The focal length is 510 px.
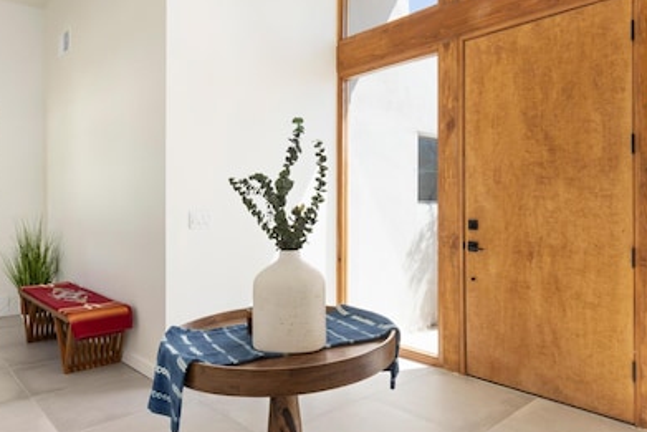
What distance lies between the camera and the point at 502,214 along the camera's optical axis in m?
3.31

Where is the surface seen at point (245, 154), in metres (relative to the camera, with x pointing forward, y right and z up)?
(3.92, -0.59, 0.47)

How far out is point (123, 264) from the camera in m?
4.07

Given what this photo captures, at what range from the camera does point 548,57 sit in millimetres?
3028

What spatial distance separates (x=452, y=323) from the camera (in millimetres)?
3629

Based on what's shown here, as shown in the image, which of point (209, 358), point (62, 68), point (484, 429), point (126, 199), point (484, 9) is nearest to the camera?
point (209, 358)

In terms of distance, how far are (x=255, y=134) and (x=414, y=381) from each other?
7.09ft

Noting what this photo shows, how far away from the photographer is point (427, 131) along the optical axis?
5.28 meters

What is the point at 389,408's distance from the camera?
308cm

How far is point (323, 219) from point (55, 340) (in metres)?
2.68

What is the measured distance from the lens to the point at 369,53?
419cm

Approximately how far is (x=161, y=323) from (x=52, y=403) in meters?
0.77

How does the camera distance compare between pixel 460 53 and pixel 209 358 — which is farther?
pixel 460 53

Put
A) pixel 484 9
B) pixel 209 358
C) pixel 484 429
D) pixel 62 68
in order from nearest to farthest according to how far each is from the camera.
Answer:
1. pixel 209 358
2. pixel 484 429
3. pixel 484 9
4. pixel 62 68

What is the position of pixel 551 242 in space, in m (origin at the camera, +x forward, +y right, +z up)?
(3.06, 1.40, -0.16)

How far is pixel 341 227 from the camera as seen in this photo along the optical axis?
4.53 metres

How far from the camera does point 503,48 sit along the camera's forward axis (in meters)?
3.25

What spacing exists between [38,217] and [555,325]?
18.0 ft

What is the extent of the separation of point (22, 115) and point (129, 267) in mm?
3058

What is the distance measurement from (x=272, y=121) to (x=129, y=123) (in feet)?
3.56

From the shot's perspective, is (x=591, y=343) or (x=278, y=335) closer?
(x=278, y=335)

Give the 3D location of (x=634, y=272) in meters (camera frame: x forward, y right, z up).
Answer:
(2.71, 1.70, -0.30)

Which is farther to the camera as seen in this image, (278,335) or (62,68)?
(62,68)
